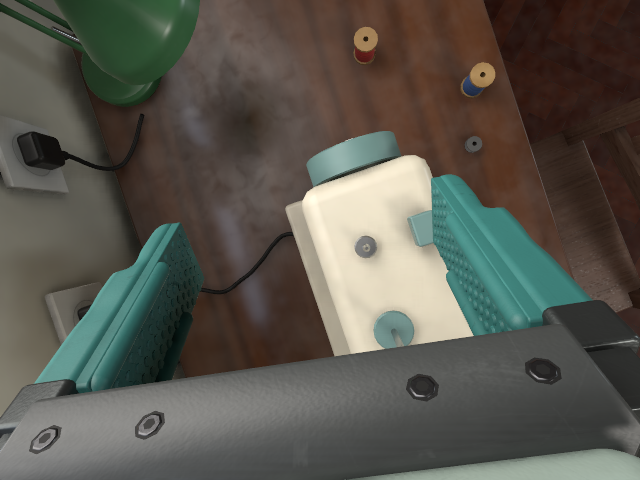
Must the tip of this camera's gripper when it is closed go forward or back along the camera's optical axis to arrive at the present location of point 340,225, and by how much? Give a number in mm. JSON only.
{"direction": "forward", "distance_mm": 157}

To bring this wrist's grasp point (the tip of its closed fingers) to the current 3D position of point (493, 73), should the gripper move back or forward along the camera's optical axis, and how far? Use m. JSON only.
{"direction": "forward", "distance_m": 0.339}

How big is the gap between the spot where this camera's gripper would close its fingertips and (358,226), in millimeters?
160

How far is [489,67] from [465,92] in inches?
1.84

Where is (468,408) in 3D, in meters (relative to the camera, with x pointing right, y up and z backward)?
(0.021, -0.024, -0.055)

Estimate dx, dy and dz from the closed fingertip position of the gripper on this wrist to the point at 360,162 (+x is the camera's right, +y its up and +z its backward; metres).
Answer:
(0.037, 0.059, -0.162)

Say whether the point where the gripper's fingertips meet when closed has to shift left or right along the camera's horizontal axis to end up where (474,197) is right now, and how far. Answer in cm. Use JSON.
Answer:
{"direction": "right", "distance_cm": 5.3}

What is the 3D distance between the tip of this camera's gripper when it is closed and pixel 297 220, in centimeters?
35.2

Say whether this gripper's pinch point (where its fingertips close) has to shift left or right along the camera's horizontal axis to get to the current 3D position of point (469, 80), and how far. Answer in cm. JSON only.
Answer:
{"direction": "right", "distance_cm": 19.8}

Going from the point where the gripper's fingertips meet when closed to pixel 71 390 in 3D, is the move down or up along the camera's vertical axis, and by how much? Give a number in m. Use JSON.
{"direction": "down", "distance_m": 0.036}

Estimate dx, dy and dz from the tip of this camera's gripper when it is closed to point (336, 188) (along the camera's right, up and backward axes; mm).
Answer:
(17, 38, -158)

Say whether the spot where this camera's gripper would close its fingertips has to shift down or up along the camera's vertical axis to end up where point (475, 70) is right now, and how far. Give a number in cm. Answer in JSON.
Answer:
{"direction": "up", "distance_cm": 21.1}

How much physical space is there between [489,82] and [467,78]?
1.26 inches

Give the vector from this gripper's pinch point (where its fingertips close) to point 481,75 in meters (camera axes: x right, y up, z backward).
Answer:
(0.213, 0.209, -0.350)

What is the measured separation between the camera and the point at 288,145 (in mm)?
560

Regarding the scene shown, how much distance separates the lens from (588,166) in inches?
32.29

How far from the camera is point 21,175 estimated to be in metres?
0.417

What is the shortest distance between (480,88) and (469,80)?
0.018m

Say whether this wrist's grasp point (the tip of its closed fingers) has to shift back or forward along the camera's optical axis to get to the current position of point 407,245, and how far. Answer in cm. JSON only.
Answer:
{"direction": "forward", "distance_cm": 15.3}

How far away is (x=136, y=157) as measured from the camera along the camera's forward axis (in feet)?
1.896
